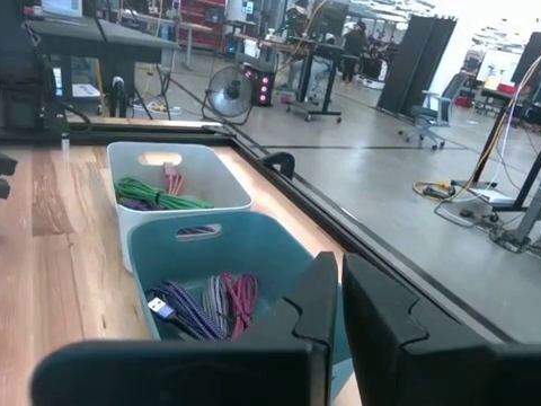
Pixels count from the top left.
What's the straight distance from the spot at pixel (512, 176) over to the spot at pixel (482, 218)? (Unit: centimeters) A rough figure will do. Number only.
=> 76
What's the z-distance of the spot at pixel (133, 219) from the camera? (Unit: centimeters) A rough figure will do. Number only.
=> 35
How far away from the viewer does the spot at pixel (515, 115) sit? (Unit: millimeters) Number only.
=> 2123
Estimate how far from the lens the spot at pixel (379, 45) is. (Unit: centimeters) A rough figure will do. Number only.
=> 400
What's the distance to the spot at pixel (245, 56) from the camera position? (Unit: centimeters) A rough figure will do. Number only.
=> 396
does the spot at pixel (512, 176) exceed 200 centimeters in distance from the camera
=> Yes.
